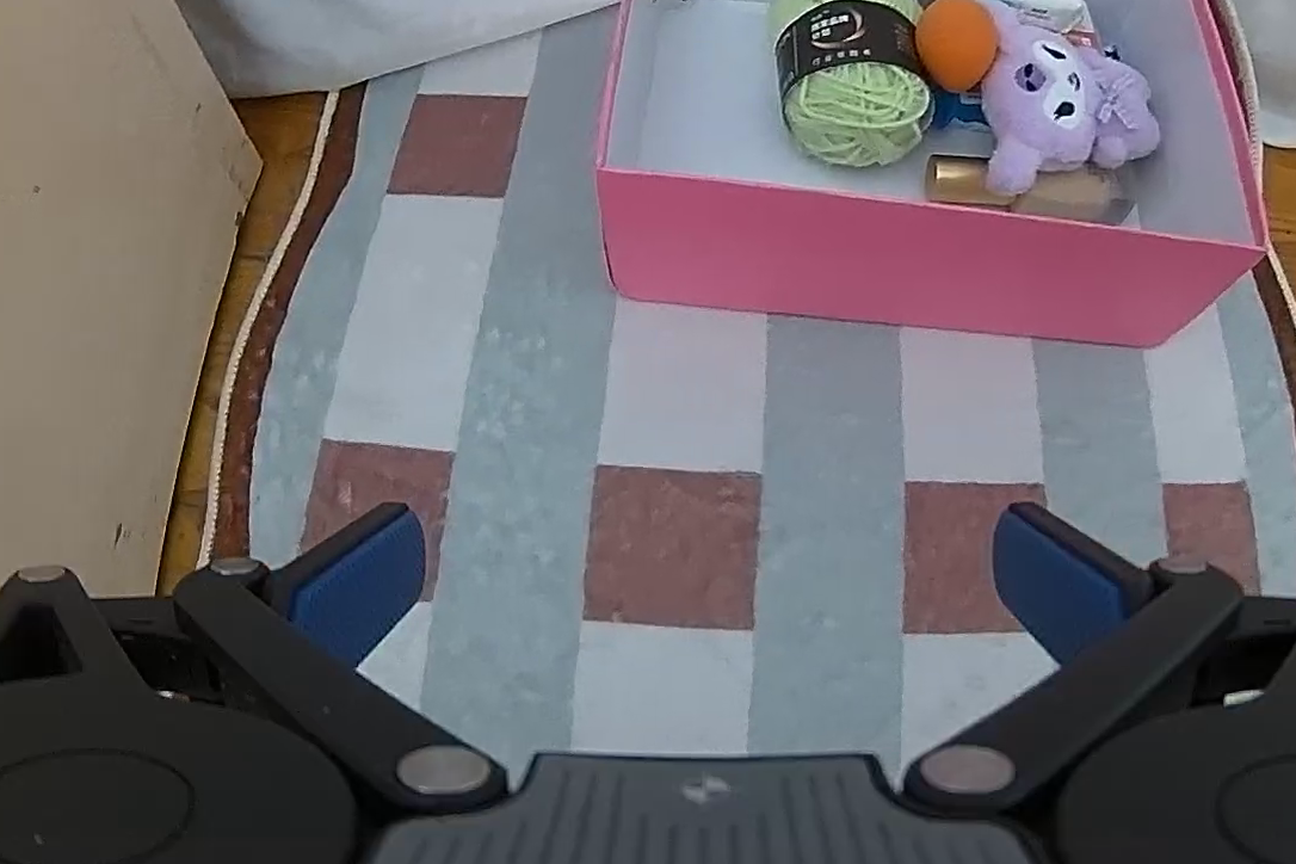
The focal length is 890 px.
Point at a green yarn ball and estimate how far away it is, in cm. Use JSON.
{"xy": [847, 71], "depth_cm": 39.5}
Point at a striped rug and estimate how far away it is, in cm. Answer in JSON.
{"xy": [680, 429], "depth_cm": 39.0}
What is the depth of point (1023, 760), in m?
0.060
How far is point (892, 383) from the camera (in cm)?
40.3
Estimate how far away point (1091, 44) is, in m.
0.434
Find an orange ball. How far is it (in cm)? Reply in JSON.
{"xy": [957, 37], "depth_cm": 39.3}
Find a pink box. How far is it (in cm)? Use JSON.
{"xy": [931, 267], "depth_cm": 36.3}
